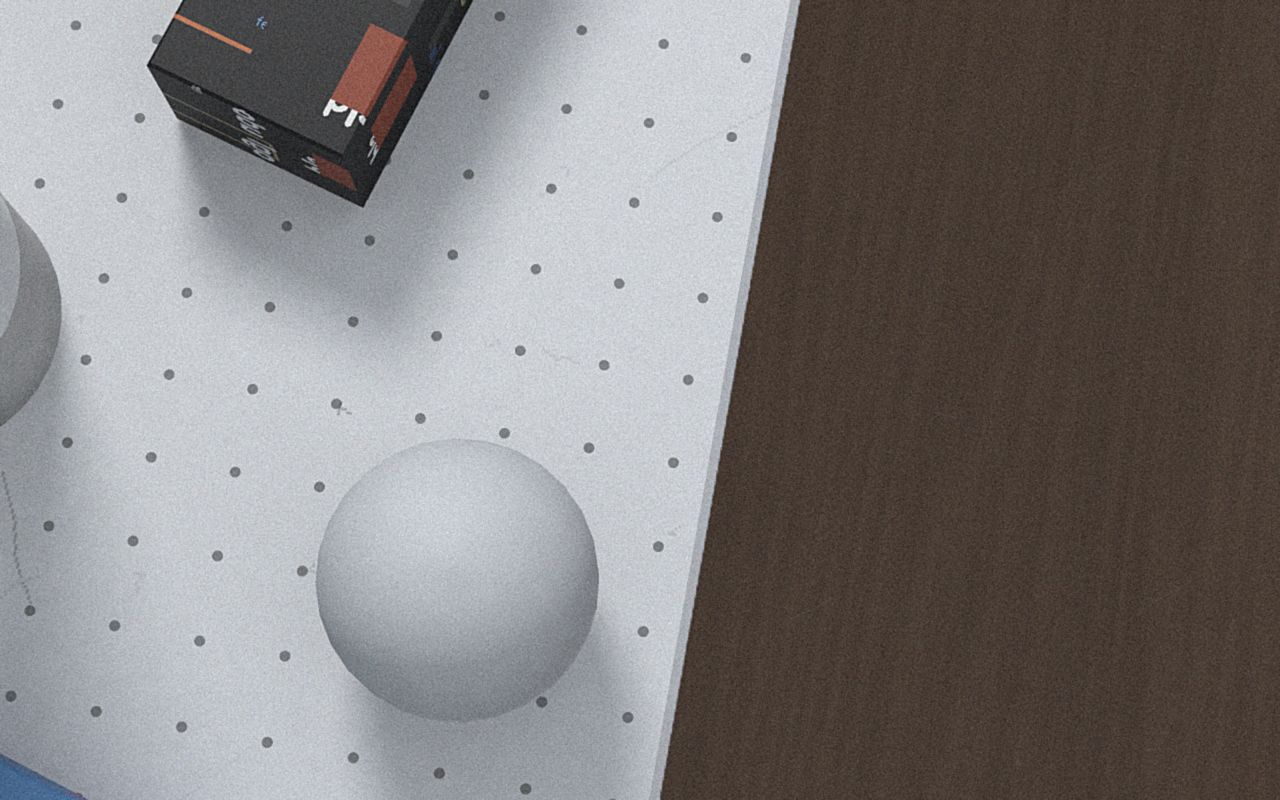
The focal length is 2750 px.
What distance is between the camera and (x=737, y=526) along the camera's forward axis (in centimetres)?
148.4

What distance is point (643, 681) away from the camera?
0.578 m

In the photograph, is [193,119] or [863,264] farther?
[863,264]

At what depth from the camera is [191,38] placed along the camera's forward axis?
1.855 ft

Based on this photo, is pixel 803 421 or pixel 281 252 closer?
pixel 281 252

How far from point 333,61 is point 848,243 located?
96.7 centimetres

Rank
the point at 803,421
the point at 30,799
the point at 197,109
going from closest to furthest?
the point at 30,799 → the point at 197,109 → the point at 803,421

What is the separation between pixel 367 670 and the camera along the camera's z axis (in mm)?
538

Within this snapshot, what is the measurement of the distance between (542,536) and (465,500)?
0.017 m

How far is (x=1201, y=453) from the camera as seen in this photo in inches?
58.69

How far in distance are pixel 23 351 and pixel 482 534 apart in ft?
0.367

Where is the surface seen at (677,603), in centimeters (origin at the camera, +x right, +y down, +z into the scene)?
(0.8, 4.3, 58.1)

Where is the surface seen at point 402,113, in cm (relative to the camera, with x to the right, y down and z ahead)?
(-5.1, -6.2, 59.1)

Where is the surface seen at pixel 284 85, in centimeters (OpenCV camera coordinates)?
(-7.3, -6.4, 56.3)

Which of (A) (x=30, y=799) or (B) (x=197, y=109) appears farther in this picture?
(B) (x=197, y=109)

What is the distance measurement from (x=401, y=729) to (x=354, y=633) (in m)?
0.048

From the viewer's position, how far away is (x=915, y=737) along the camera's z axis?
57.54 inches

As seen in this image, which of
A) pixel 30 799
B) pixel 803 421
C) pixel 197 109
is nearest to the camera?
pixel 30 799

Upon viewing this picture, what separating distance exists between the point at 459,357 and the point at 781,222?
937 millimetres

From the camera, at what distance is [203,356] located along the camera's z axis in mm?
592

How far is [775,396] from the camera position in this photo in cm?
149.8

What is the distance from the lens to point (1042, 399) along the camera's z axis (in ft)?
4.911
